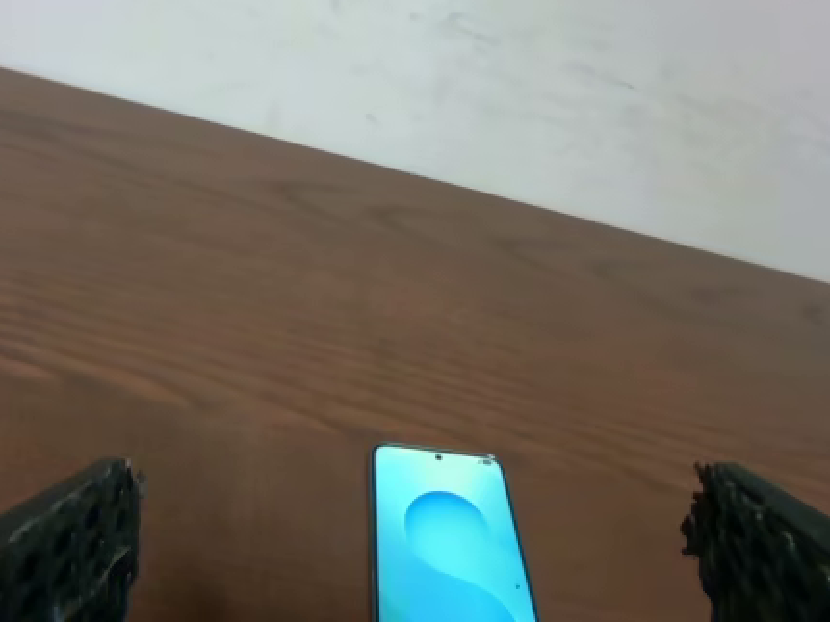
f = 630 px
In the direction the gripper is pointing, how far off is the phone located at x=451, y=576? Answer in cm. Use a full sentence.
The along-axis distance from the fingertips to the phone located at x=451, y=576 works out to 10.6 cm.
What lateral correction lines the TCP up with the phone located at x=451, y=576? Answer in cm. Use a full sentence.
The lateral offset of the phone located at x=451, y=576 from the gripper fingertips is 1.5 cm right.
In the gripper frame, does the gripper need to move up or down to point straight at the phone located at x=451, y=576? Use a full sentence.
In the gripper's frame, pointing straight at the phone located at x=451, y=576 requires the gripper to move down.
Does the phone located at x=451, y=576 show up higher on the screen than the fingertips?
No.
